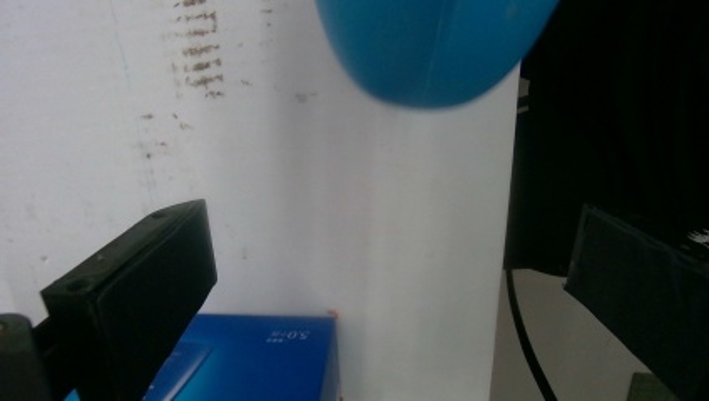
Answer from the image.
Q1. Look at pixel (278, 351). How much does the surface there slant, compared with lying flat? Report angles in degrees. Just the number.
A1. 89

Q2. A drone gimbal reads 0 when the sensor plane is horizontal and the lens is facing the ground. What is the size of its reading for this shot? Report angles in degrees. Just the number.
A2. 15

